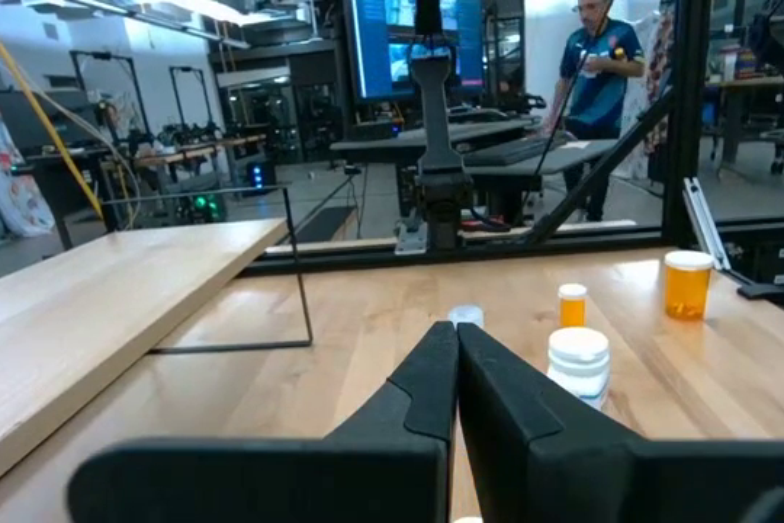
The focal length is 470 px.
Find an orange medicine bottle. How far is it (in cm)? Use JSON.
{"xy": [572, 292], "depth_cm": 44.9}
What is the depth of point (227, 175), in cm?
492.8
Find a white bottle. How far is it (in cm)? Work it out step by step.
Position in the image: (580, 346)
Edge pixels: (549, 366), (609, 369)
Apparent size = √((609 - 549)² + (369 - 366)²) = 60 px
Physical size ≈ 3.7 cm
Distance = focal length × physical size / apparent size = 470 × 3.7 / 60 = 29.0 cm
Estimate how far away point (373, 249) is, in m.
0.81
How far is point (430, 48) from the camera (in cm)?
82.4
